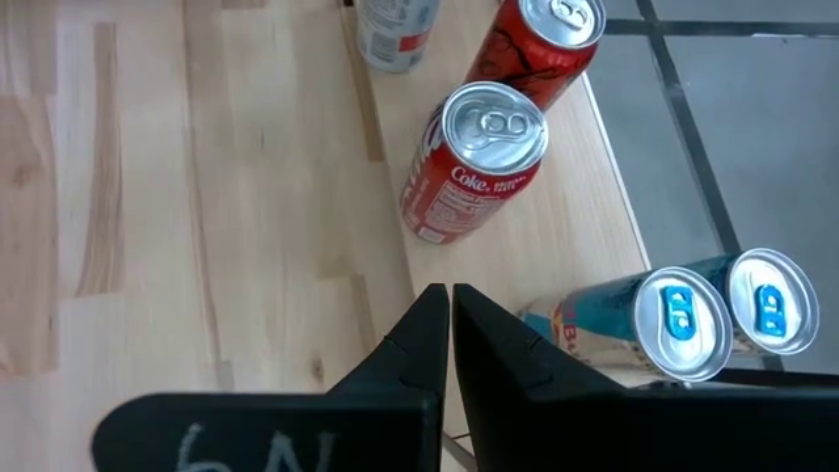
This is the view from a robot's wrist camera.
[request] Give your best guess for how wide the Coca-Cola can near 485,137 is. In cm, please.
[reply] Around 5.8cm, I'd say.
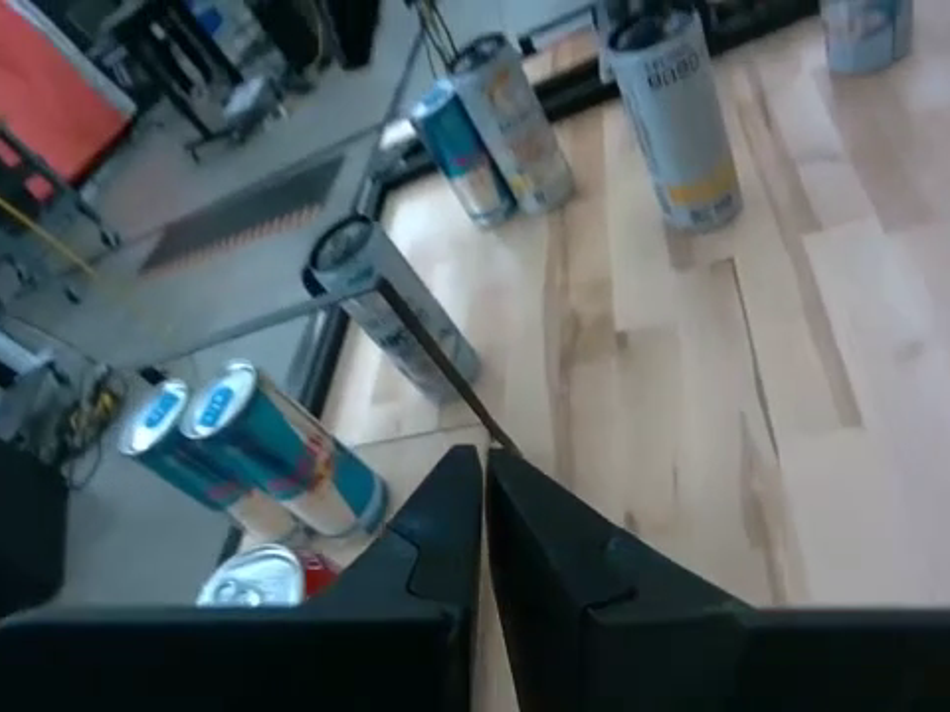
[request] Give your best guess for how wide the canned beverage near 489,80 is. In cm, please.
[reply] Around 5.5cm, I'd say.
